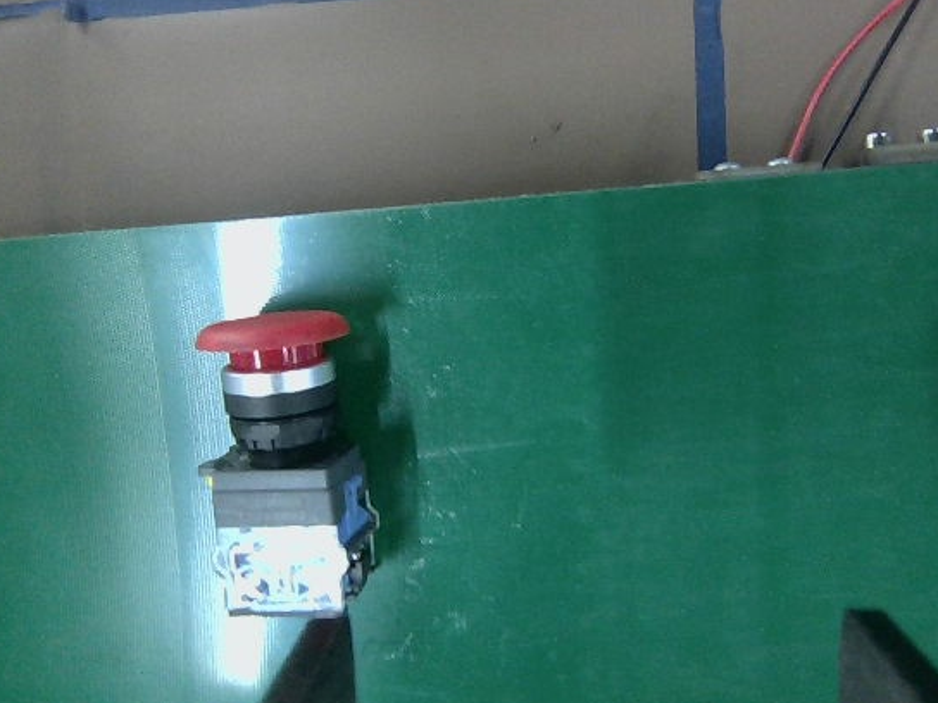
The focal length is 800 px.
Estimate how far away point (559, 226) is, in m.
0.22
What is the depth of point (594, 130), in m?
0.29
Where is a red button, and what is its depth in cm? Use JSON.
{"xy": [278, 342], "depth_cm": 21.3}
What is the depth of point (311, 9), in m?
0.30
